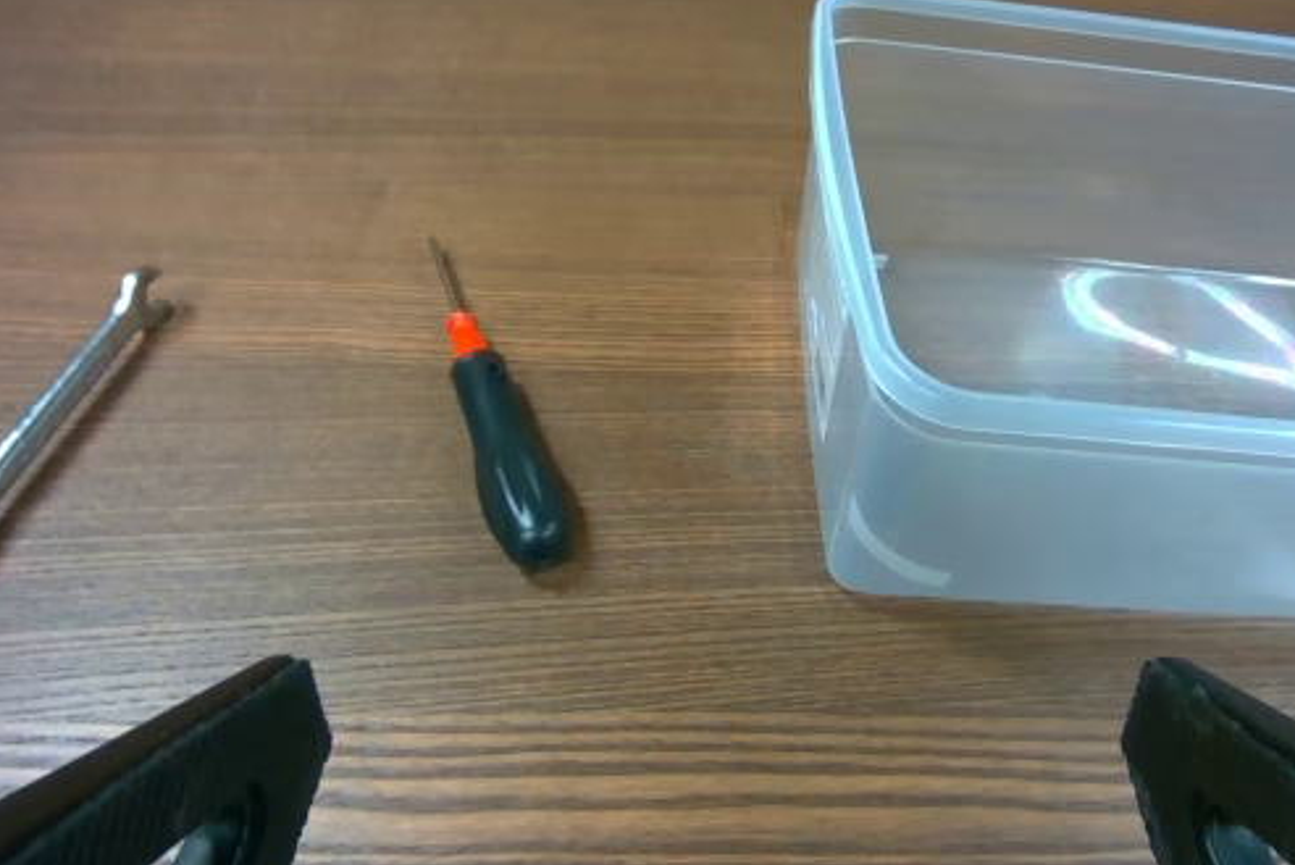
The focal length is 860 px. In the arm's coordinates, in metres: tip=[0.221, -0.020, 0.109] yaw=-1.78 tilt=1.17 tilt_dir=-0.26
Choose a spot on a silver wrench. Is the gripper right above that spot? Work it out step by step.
Silver wrench: at (6, 458)
Where the gripper would land: below the image
Error right in the image ≈ -0.191 m
Error up in the image ≈ 0.106 m
Image right, in the arm's axes = (cos(yaw), sin(yaw)) = (cos(-1.78), sin(-1.78)) = (-0.208, -0.978)
Image up, in the arm's axes = (-sin(yaw), cos(yaw)) = (0.978, -0.208)
Move = error right · image right + error up · image up = -0.191 · (-0.208, -0.978) + 0.106 · (0.978, -0.208) = (0.143, 0.165) m
New position = tip + move = (0.221, -0.020) + (0.143, 0.165) = (0.364, 0.145) m
Length of the move = √(0.143² + 0.165²) = 0.218 m
Lined up (within 0.02 m)? 0.218 ≥ 0.02, so no
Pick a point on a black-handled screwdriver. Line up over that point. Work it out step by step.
Black-handled screwdriver: at (500, 448)
Where the gripper would land: below the image
Error right in the image ≈ -0.055 m
Error up in the image ≈ 0.116 m
Image right, in the arm's axes = (cos(yaw), sin(yaw)) = (cos(-1.78), sin(-1.78)) = (-0.208, -0.978)
Image up, in the arm's axes = (-sin(yaw), cos(yaw)) = (0.978, -0.208)
Move = error right · image right + error up · image up = -0.055 · (-0.208, -0.978) + 0.116 · (0.978, -0.208) = (0.125, 0.030) m
New position = tip + move = (0.221, -0.020) + (0.125, 0.030) = (0.346, 0.010) m
Length of the move = √(0.125² + 0.030²) = 0.129 m
Lined up before the move (within 0.02 m)? 0.129 ≥ 0.02, so no
